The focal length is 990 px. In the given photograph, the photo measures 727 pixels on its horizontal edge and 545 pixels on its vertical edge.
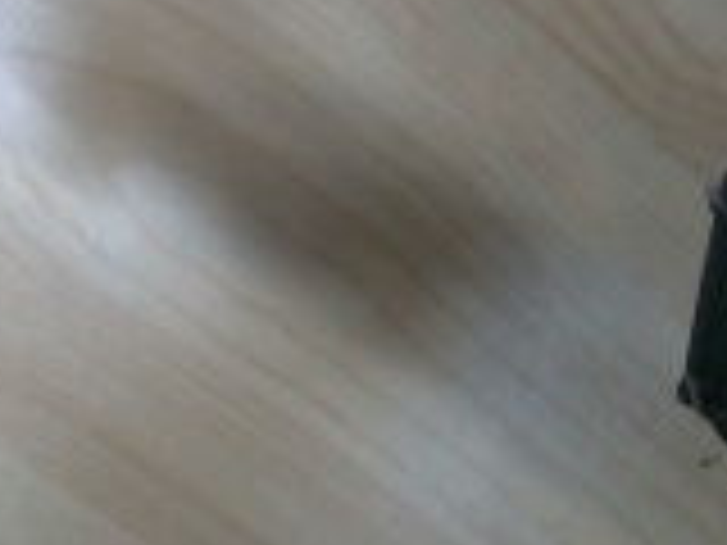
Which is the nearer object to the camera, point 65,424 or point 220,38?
point 220,38

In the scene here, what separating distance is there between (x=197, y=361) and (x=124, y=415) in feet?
0.046

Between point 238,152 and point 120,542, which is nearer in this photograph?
point 238,152

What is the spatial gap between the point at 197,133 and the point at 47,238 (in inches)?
0.99

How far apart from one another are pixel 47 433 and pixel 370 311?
0.050 meters

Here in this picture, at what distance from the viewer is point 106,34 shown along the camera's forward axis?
0.116 meters

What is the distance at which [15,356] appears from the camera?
135 mm

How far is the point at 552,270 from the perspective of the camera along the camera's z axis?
0.132 meters

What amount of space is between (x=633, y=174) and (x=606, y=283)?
0.015 m

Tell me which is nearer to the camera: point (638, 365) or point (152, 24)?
point (152, 24)

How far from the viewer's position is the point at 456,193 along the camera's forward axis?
12.7 cm

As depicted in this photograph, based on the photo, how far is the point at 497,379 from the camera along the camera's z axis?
0.139 m

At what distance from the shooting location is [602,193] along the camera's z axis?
0.128m

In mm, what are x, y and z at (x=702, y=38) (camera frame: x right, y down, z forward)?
(39, -28, 120)

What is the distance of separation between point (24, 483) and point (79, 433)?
13 mm

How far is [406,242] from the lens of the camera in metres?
0.130

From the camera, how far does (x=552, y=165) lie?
126 millimetres

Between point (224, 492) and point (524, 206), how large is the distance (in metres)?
0.060

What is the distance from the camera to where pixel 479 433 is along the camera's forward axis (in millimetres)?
143

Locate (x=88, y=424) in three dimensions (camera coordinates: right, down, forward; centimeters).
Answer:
(-4.0, 2.2, 14.0)

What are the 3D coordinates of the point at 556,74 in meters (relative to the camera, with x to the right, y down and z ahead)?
(0.023, -0.024, 0.121)
